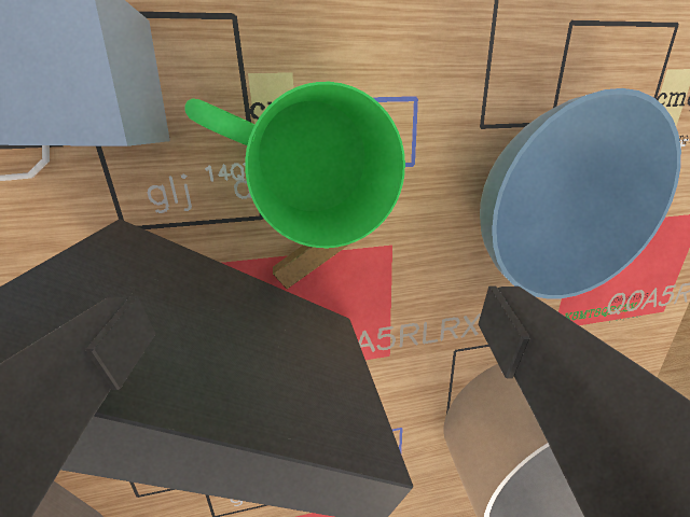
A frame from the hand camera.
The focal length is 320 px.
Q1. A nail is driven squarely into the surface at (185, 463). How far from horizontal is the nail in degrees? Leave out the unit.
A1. 90

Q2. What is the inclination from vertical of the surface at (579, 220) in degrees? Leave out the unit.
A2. 47

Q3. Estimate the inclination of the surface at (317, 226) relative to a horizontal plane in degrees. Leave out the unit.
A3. 89

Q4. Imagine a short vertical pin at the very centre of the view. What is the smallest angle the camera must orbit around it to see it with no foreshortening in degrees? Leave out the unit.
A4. 65

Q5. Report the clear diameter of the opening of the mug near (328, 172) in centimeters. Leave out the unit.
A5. 7

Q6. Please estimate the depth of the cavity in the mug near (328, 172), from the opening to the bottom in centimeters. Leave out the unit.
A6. 7

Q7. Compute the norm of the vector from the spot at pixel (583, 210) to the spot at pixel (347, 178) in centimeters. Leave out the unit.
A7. 20

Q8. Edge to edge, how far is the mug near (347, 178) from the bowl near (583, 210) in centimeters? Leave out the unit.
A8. 7

